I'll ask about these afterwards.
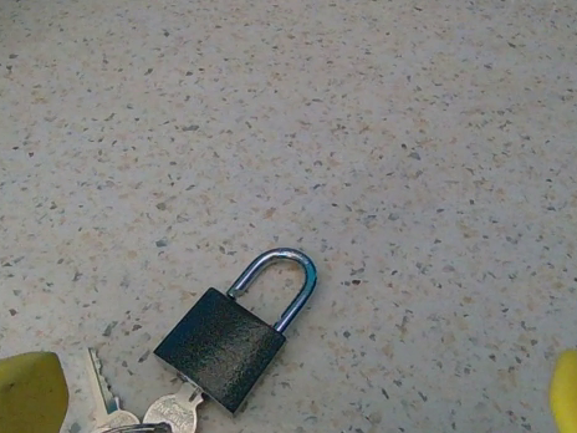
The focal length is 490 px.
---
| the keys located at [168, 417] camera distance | 0.149 m |
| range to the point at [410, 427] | 0.152 m |
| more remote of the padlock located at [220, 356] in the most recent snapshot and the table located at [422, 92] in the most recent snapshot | the table |
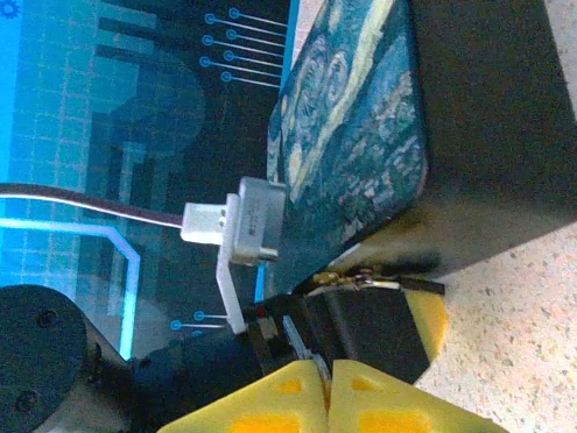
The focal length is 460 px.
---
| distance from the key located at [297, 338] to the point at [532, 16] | 0.186 m |
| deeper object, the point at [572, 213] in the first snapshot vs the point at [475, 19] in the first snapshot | the point at [475, 19] in the first snapshot |
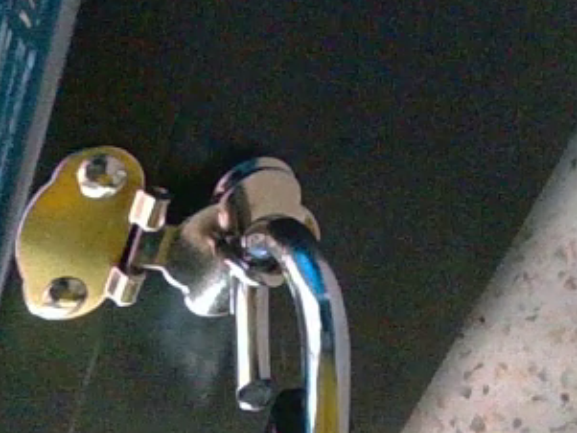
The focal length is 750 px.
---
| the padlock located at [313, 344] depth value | 0.082 m |
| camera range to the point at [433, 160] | 0.116 m |
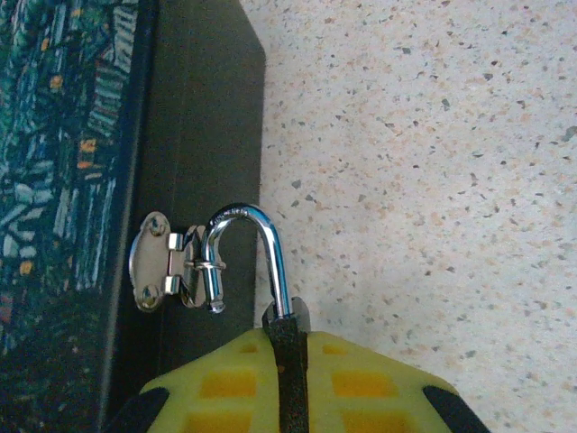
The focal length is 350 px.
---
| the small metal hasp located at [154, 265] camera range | 0.083 m |
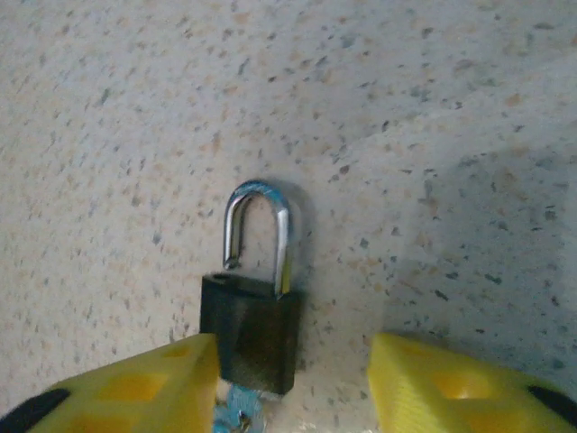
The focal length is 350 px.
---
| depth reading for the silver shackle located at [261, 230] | 0.108 m |
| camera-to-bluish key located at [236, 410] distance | 0.112 m |
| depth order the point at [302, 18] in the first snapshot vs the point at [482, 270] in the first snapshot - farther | the point at [302, 18] in the first snapshot |
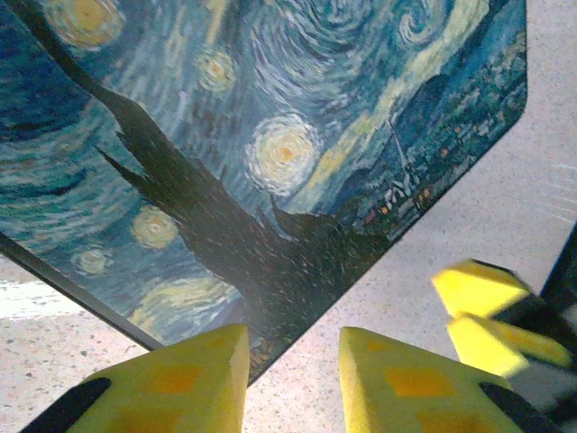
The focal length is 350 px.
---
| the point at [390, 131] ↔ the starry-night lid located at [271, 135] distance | 0.061 m |
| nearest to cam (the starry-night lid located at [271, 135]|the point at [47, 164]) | the point at [47, 164] |
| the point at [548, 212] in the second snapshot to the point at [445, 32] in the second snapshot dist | 0.083 m |
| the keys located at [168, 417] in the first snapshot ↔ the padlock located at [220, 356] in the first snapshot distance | 0.023 m |
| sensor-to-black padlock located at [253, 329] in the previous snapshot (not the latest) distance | 0.097 m |
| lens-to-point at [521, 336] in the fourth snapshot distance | 0.125 m |
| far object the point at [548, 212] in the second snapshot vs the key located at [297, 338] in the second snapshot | the key located at [297, 338] in the second snapshot |
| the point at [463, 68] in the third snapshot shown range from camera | 0.109 m |
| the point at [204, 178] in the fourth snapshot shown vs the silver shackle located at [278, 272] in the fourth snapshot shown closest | the silver shackle located at [278, 272] in the fourth snapshot shown |
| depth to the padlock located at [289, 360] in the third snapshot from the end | 0.082 m |
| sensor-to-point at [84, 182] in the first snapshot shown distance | 0.203 m |
